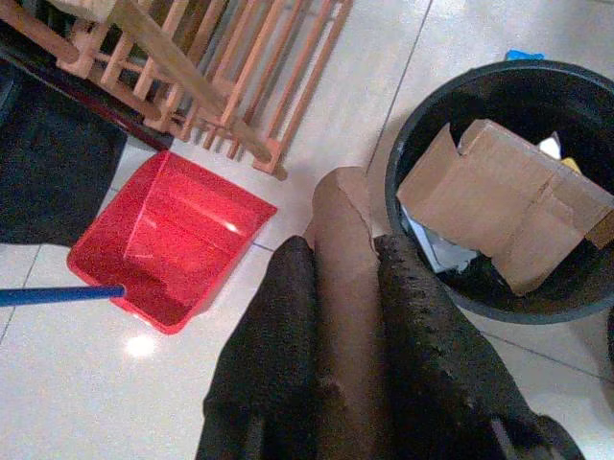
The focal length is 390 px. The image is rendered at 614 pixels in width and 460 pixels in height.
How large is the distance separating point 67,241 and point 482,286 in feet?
2.34

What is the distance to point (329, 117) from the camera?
0.67 m

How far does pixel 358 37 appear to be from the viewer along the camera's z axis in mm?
673

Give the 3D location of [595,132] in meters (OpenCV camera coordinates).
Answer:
(0.322, -0.110, 0.441)

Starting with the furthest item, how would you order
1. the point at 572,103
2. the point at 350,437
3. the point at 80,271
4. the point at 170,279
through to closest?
the point at 170,279 > the point at 80,271 > the point at 572,103 > the point at 350,437

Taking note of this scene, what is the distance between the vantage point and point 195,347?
68.6 cm

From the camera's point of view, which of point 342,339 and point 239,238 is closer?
point 342,339

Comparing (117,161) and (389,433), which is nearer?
(389,433)

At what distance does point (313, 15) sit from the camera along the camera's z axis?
68.0 centimetres

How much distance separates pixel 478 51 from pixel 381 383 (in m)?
0.70

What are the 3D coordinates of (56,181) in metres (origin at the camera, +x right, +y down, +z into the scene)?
(-0.411, -0.077, 0.624)

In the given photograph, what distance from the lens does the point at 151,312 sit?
0.57 meters

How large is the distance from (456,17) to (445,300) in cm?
71.5

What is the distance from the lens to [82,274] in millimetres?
573

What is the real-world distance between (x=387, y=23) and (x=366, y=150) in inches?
8.86

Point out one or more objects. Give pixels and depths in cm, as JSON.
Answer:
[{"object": "red dustpan", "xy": [174, 241], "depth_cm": 72.7}]

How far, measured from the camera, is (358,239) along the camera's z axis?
0.09m

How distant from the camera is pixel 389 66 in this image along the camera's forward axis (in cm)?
66.2
